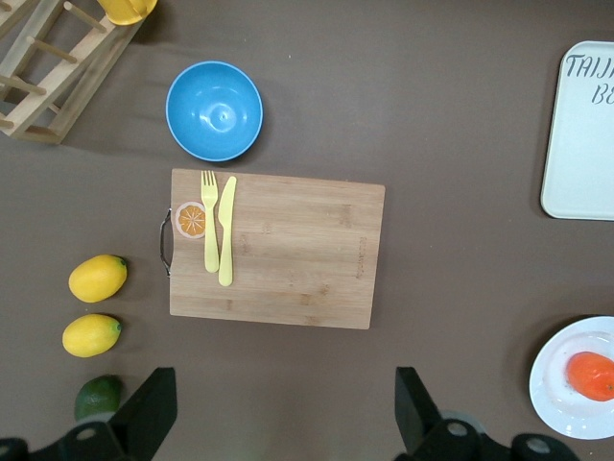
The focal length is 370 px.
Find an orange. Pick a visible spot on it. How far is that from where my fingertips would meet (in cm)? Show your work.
Where the fingertips would meet: at (286, 375), depth ~ 16.4 cm
Orange: at (592, 376), depth ~ 60.2 cm
Forward = object depth - fingertip depth = 60.2 - 16.4 = 43.8 cm
Right of the fingertips ~ 47.2 cm
Down from the fingertips ~ 16.8 cm
Distance = sqrt(forward**2 + right**2 + down**2) = sqrt(43.8**2 + 47.2**2 + 16.8**2) = 66.5 cm
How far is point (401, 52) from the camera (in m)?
0.558
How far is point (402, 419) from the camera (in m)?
0.137
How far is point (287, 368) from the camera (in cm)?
63.2
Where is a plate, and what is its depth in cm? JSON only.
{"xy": [561, 404], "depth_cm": 64.5}
